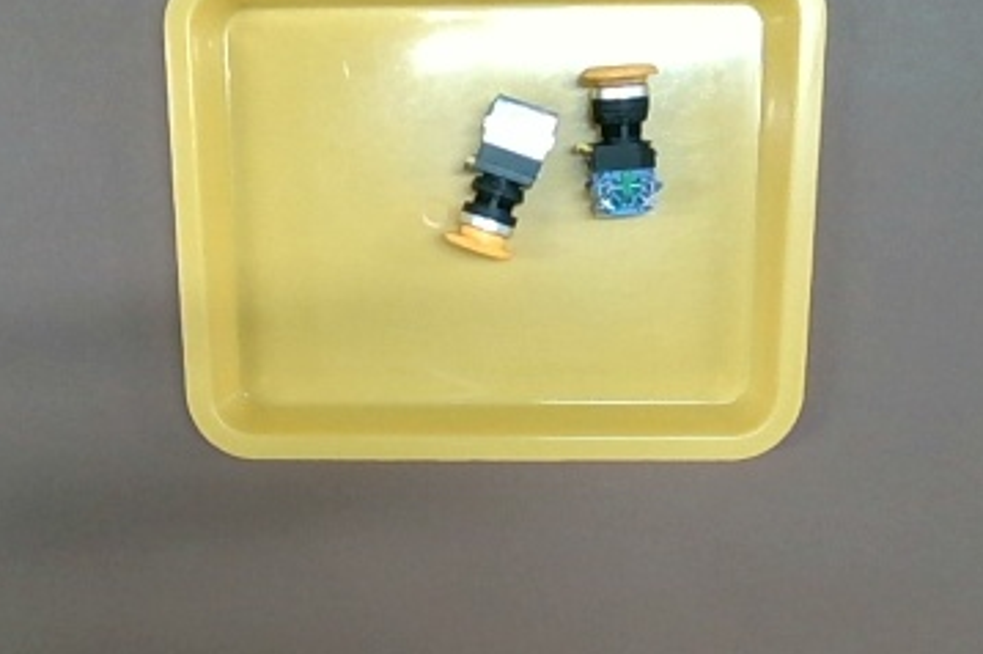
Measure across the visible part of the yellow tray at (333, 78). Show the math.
Actual size ≈ 33.1 cm
Edge pixels: (177, 201), (814, 201)
Size in the image = 814 − 177 = 637 px
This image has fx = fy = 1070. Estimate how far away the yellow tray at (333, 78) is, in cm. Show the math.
Depth = focal length × actual size / size in the image = 1070 × 33.1 / 637 = 55.6 cm
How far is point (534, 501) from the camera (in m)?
0.608
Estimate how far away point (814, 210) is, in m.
0.556
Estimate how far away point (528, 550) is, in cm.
61.5
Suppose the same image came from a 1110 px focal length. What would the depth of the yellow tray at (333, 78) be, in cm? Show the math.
Depth = focal length × actual size / size in the image = 1110 × 33.1 / 637 = 57.7 cm
